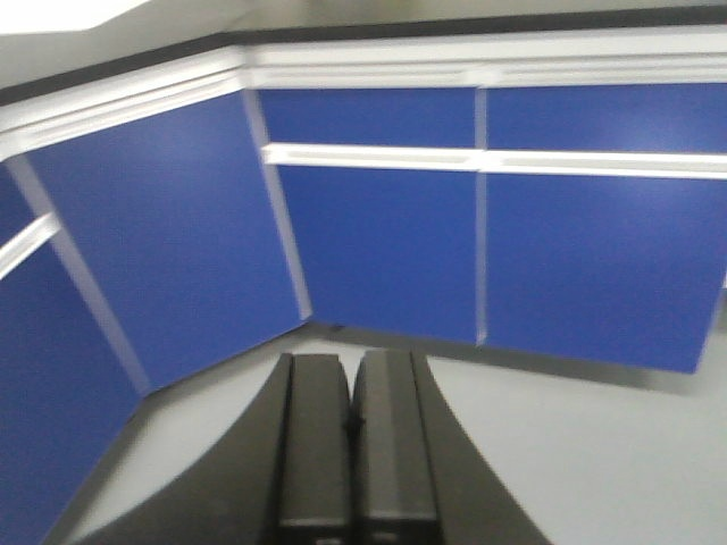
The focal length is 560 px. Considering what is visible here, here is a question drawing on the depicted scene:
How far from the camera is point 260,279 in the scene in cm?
113.3

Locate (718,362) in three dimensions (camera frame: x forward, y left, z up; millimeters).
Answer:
(1137, -744, -231)

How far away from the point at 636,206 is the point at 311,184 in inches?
21.21

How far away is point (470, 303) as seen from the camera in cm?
108.1

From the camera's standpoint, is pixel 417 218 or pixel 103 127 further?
pixel 417 218

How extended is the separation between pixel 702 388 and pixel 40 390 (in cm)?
118.9

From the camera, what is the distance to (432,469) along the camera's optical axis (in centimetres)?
7.9

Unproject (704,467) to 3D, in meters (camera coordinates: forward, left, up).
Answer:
(0.967, -0.610, -0.378)

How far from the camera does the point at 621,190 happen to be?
85.3 cm

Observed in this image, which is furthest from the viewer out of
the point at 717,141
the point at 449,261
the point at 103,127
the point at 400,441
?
the point at 449,261

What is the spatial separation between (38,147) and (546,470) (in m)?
0.989

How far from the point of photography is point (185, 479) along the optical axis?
0.073 m

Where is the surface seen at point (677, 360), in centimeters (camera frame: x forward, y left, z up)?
(100.6, -58.4, -20.0)

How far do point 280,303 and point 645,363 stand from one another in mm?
718

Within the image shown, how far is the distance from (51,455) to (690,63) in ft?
3.643

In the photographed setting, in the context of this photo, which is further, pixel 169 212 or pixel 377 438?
pixel 169 212

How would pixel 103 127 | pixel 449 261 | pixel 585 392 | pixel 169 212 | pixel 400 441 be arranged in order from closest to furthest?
pixel 400 441 < pixel 103 127 < pixel 169 212 < pixel 449 261 < pixel 585 392

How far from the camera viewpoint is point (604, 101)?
786mm

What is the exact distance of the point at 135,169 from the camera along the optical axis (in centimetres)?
90.6

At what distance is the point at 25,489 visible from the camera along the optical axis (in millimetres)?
871

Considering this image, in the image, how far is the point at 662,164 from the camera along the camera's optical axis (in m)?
0.814

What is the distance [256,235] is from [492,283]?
0.456 m

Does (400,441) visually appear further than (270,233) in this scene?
No
